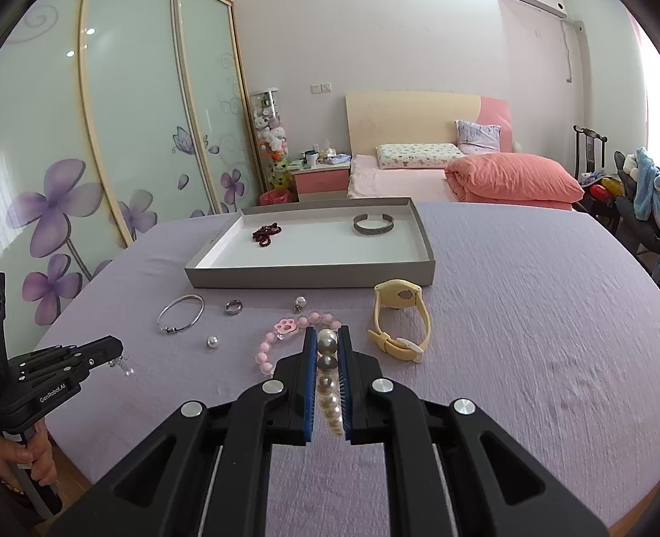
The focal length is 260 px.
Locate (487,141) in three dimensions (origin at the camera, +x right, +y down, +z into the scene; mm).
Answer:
(1306, -1050, 1719)

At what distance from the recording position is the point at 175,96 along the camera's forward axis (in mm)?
1143

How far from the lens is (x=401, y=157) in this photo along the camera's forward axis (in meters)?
1.695

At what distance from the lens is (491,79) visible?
1.548 m

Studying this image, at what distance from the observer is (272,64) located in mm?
1763

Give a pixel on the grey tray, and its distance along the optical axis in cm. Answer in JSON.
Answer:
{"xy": [310, 276], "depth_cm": 30.2}

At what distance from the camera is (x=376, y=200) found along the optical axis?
44.9 centimetres

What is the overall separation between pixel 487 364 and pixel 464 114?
231.4 centimetres

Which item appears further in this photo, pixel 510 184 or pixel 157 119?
pixel 157 119

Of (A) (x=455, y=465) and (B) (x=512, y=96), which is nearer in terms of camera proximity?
(A) (x=455, y=465)

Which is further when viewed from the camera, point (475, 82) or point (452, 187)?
point (475, 82)

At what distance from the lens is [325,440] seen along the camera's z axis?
0.166m

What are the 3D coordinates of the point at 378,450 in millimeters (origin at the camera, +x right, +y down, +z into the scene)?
(35, 130, 154)

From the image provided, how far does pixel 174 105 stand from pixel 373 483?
178.9cm

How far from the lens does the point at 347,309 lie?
11.06 inches

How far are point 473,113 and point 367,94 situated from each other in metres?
0.927

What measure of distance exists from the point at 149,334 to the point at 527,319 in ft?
1.468

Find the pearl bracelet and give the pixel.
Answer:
(329, 388)

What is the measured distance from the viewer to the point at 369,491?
12.9 cm
